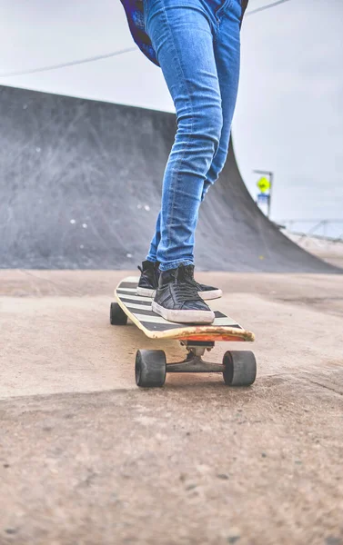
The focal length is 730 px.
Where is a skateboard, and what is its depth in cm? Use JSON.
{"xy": [185, 336], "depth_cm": 151.4}
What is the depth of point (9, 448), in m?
1.22
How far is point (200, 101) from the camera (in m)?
1.73
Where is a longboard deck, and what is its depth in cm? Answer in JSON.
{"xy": [173, 329], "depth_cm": 151.7}
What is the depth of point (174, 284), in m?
1.69
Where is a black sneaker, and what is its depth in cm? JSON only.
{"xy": [153, 282], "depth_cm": 206.5}
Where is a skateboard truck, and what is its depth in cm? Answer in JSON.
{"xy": [196, 359], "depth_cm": 156.9}
